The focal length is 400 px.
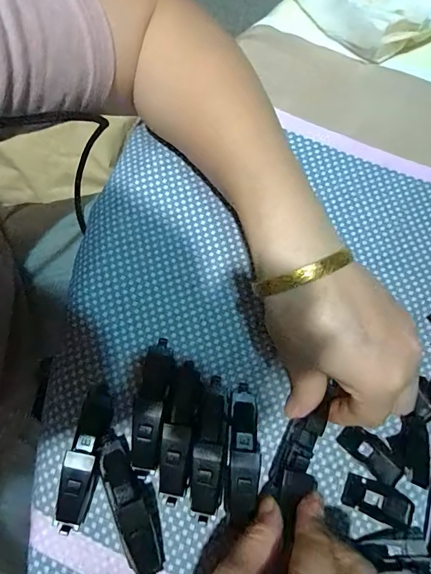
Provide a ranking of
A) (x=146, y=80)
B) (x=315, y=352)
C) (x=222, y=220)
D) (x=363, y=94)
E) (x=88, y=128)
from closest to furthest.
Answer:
1. (x=315, y=352)
2. (x=146, y=80)
3. (x=222, y=220)
4. (x=363, y=94)
5. (x=88, y=128)

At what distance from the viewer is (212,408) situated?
252mm

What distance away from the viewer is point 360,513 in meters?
0.255

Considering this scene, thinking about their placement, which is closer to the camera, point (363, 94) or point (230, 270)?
point (230, 270)

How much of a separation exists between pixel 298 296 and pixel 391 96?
0.230m

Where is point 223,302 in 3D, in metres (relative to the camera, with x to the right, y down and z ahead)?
(0.004, 0.010, 0.274)

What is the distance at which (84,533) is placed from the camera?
0.771 ft

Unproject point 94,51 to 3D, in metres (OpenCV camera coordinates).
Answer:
(-0.073, -0.140, 0.224)

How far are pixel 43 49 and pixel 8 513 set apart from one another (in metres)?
0.493

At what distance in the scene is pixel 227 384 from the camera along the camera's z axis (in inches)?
10.30

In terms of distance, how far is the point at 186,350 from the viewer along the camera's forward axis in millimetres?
265

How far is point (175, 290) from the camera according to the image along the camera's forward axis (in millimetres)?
272

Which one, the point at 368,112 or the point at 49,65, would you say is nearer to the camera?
the point at 49,65

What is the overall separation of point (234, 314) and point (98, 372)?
0.321 ft

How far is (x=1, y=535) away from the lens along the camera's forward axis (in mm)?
446

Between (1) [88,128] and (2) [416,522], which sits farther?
(1) [88,128]

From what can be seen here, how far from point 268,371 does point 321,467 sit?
0.065 m

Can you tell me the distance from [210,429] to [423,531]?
141 mm

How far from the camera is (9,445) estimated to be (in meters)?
0.483

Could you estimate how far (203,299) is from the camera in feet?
0.896

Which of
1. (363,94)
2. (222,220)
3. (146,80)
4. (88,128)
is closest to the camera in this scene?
(146,80)

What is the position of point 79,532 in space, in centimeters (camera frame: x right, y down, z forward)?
(-8.2, 14.5, 23.5)

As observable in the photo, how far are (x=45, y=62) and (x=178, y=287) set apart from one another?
0.158 metres
